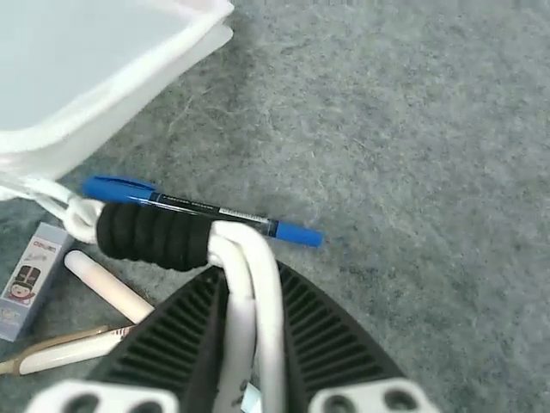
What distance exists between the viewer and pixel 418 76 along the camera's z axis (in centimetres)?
27.4

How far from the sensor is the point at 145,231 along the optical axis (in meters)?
0.12

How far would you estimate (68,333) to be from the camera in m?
0.20

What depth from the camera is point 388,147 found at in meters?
0.25

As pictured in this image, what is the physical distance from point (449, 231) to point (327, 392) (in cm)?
18.3

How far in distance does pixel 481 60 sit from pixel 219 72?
19.0 centimetres

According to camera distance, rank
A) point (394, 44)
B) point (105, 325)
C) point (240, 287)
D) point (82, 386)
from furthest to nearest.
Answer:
point (394, 44) > point (105, 325) > point (240, 287) > point (82, 386)

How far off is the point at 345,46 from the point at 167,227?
217 mm

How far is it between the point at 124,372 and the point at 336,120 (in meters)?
0.21

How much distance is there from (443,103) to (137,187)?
0.686ft

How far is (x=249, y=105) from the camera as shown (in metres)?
0.26

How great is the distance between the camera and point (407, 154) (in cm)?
25.2

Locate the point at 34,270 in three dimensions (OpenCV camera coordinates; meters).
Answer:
(-0.133, 0.034, 0.208)

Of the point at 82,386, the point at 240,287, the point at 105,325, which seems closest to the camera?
the point at 82,386

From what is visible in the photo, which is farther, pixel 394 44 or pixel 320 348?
pixel 394 44

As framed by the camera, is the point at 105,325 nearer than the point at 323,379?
No

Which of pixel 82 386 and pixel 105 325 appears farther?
pixel 105 325

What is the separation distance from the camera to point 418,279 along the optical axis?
0.736 ft

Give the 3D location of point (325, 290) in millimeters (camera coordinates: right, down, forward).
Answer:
(24, 47, 218)

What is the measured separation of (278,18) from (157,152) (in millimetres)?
134

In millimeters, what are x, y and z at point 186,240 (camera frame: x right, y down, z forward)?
(-29, 10, 117)

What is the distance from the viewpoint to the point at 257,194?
23.5 cm

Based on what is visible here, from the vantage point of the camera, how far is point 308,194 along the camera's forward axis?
237mm
